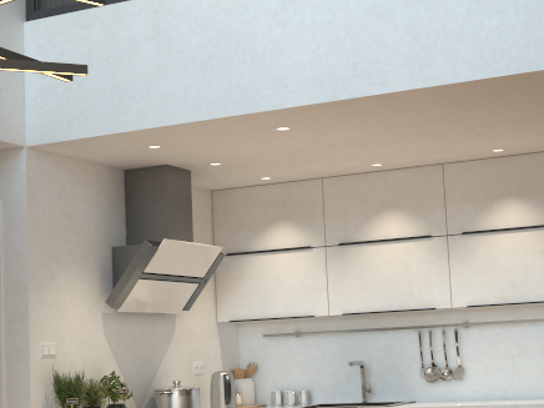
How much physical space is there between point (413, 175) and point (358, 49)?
215 centimetres

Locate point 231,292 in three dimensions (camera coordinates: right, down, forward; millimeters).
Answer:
(-284, 625, 7794)

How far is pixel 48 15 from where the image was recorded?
6145 millimetres

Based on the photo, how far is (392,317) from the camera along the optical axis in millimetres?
7587

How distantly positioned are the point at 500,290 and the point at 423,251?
57cm

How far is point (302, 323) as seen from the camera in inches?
310

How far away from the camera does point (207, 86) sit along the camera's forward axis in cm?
562

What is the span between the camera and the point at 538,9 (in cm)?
491

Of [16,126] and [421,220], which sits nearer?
[16,126]

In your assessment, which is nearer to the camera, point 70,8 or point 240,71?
point 240,71

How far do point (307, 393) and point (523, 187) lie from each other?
6.91 feet

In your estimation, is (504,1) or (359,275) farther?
(359,275)

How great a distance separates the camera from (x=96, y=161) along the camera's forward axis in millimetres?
6621

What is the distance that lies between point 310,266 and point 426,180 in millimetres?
997

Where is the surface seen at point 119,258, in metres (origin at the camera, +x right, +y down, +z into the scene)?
(-0.92, 0.33, 6.71)

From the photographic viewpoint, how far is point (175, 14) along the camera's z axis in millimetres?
5755

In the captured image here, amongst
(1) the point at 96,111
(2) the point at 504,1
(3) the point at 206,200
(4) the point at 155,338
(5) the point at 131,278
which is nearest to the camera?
(2) the point at 504,1

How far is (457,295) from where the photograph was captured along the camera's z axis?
7071 mm

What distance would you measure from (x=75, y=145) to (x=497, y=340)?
3.06 metres

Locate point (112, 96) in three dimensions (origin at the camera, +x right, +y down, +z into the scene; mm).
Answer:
(-838, -565, 5875)

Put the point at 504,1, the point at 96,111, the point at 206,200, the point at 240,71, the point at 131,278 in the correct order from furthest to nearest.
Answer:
1. the point at 206,200
2. the point at 131,278
3. the point at 96,111
4. the point at 240,71
5. the point at 504,1

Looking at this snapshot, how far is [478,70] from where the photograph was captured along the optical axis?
5.01 meters

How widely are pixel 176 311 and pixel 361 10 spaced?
270cm
